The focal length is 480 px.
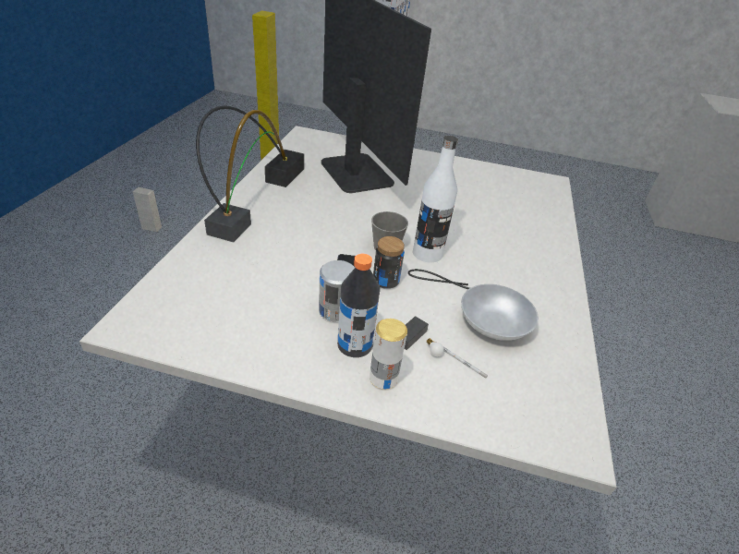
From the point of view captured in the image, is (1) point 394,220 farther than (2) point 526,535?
No

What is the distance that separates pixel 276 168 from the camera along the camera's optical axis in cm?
136.7

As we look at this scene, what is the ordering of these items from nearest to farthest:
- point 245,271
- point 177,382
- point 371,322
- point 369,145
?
point 371,322, point 245,271, point 369,145, point 177,382

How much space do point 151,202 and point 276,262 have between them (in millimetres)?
1732

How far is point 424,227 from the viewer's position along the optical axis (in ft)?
3.687

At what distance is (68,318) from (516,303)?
6.419 ft

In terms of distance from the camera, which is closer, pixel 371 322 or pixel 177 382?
pixel 371 322

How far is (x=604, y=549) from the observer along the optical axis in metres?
1.552

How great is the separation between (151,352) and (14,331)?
5.182 feet

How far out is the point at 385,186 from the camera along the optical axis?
4.716 ft

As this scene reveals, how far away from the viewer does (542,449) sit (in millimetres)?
805

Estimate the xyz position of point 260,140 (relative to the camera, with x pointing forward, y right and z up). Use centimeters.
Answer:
(243.8, -54.7, 68.7)

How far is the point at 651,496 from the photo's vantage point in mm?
1708

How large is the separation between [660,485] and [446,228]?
4.500 ft

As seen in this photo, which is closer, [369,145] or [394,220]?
[394,220]

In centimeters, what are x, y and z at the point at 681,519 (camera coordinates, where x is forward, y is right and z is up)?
(165.2, 106.5, -82.9)

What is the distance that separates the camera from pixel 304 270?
111.4 centimetres

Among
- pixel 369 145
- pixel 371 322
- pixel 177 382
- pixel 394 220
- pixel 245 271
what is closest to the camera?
pixel 371 322

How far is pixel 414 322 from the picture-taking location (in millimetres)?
977

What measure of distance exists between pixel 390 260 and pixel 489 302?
0.240 metres

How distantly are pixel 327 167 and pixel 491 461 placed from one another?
999 millimetres

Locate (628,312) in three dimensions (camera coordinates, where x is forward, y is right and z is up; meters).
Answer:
(2.474, 1.326, -0.182)

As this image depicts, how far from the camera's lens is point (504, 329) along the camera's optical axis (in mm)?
1014
